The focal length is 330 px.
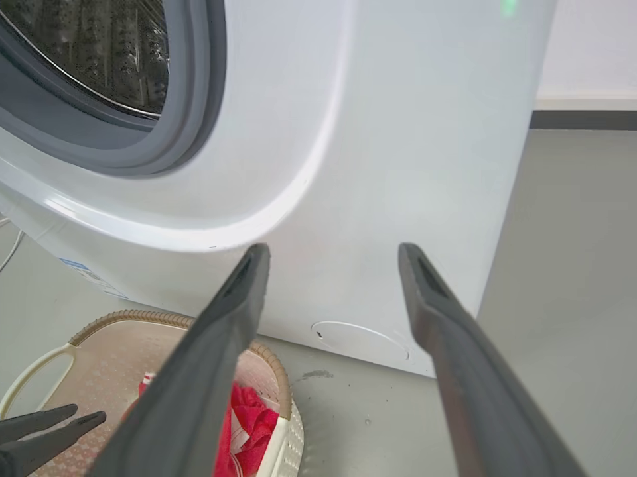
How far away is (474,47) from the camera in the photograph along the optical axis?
0.115m

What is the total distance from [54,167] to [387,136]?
0.363 m

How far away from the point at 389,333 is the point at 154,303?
402 mm

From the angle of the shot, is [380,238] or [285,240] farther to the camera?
[285,240]

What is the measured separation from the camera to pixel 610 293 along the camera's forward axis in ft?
1.421

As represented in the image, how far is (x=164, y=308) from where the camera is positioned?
54.3 cm

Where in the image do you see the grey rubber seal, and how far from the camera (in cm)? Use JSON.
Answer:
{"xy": [184, 132], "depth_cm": 22.6}

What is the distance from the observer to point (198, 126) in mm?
219

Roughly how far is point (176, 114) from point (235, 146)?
4.1cm

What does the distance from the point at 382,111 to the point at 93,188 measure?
332mm

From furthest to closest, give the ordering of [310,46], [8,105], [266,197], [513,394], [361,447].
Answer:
[361,447] → [8,105] → [266,197] → [310,46] → [513,394]

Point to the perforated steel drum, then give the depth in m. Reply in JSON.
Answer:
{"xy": [97, 46], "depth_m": 0.496}

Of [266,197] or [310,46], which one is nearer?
[310,46]

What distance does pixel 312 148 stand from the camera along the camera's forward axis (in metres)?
0.187

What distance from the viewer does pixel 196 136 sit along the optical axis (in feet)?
0.746

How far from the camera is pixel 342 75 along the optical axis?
0.142m

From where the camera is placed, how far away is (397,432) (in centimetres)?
39.3

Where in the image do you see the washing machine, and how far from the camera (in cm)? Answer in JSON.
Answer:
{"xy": [403, 132], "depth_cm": 15.2}

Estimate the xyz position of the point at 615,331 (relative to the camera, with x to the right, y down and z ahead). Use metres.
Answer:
(0.388, 0.123, 0.402)

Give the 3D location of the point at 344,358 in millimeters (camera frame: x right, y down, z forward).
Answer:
(37, 172, 465)
